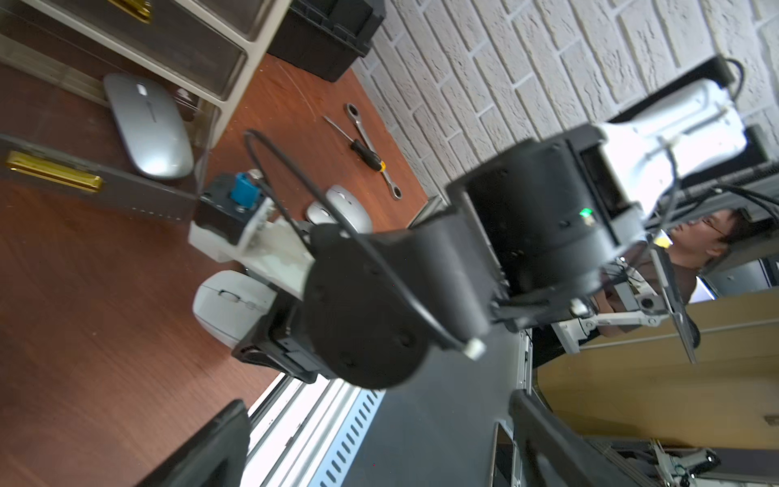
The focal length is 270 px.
Q: How long is the silver mouse at (147, 117) physically?
[A] 7.3 centimeters [B] 10.5 centimeters [C] 5.1 centimeters
A: B
Q: Which is the closer of the two, the silver mouse at (147, 117) or the gold handle at (82, 183)?
[A] the gold handle [B] the silver mouse
A: A
